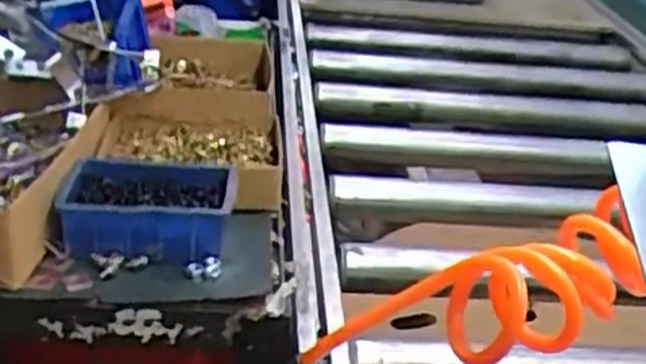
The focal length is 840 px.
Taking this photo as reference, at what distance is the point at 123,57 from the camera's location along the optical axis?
78.9 centimetres

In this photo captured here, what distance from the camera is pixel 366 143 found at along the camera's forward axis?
102.6cm

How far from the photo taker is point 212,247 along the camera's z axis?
684 millimetres

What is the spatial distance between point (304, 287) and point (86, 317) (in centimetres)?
18.1

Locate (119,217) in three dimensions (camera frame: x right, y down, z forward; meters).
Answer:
(-0.160, 0.028, 0.663)

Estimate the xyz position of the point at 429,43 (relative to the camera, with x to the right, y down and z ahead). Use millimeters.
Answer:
(183, -238, 1458)

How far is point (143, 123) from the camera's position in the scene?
814 millimetres

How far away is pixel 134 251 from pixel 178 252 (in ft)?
0.116

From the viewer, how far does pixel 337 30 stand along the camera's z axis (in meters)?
1.397

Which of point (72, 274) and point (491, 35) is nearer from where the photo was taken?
point (72, 274)

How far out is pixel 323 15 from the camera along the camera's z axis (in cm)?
138.9

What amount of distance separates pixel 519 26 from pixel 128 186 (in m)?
0.942

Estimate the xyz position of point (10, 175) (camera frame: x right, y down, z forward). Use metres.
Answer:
(-0.261, -0.005, 0.703)

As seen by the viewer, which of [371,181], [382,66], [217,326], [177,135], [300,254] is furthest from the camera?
[382,66]

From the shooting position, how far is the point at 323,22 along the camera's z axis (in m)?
1.393

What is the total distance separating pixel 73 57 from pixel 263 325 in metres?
0.324

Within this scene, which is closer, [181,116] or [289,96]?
[181,116]

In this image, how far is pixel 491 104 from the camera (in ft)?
3.856

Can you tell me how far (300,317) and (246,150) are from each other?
0.669 feet

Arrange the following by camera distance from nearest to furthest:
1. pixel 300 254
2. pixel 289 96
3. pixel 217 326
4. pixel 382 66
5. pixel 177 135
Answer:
pixel 217 326, pixel 300 254, pixel 177 135, pixel 289 96, pixel 382 66

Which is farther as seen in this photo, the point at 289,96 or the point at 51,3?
the point at 289,96

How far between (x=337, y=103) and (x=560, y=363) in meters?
0.566

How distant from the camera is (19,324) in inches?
24.86
